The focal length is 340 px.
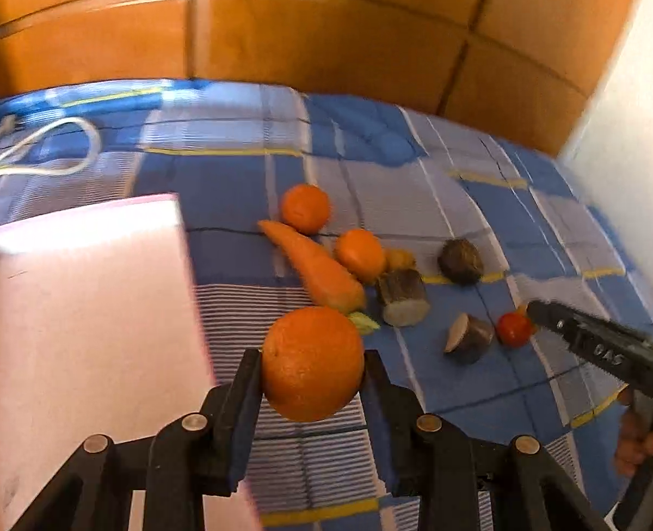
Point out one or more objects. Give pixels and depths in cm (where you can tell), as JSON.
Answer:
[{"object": "carrot", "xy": [313, 267], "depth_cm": 22.6}, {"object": "pink-rimmed tray", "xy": [57, 327], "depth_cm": 16.3}, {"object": "white cord", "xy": [38, 171]}]

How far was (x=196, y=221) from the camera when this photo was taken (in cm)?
25.2

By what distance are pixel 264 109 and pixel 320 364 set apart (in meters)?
0.342

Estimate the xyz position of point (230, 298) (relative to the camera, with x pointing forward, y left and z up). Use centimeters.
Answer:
(21.7, 6.4, -2.2)

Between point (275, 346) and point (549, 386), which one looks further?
point (549, 386)

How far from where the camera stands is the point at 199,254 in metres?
0.233

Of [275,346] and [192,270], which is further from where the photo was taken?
[192,270]

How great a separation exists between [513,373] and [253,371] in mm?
219

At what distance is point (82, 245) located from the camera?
20.5cm

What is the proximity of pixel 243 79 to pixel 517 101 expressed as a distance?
0.483m

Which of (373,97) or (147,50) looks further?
(373,97)

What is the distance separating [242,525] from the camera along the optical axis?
0.419 feet

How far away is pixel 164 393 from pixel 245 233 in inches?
5.43

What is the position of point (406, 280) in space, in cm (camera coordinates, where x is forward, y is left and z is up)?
(22.3, -5.4, -1.0)

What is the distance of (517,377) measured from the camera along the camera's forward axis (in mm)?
224

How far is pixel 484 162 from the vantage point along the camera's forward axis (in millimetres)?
429

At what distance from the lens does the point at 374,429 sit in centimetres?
8.7

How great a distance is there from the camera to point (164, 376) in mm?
168
